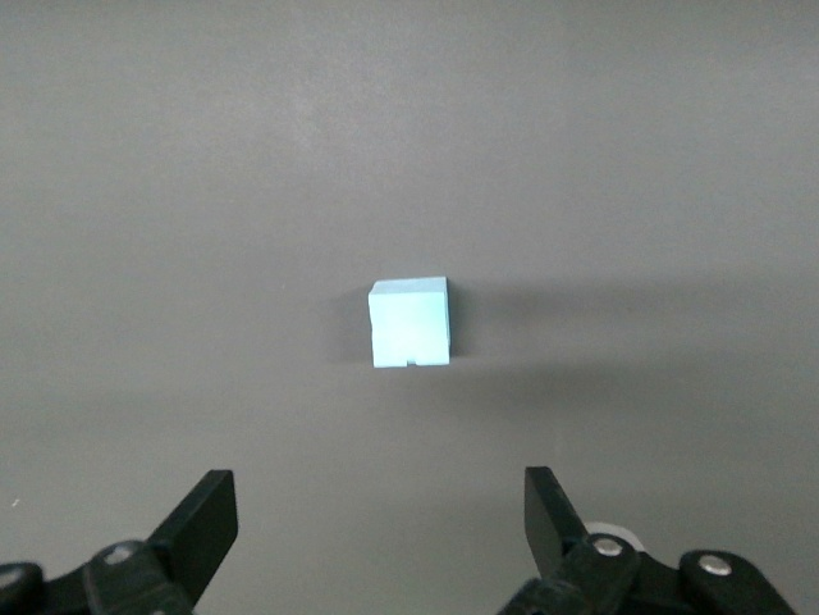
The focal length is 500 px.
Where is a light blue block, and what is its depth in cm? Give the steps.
Pixel: (407, 308)
Edges: (372, 324), (448, 320)
Span in pixels = √((448 - 372)² + (324 - 320)²) = 76 px
True span ≈ 5.7 cm
Distance from the camera = focal length × true span / span in pixels = 500 × 5.7 / 76 = 37.5 cm
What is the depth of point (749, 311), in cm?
42.4
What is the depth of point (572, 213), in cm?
41.4
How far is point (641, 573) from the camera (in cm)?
10.0
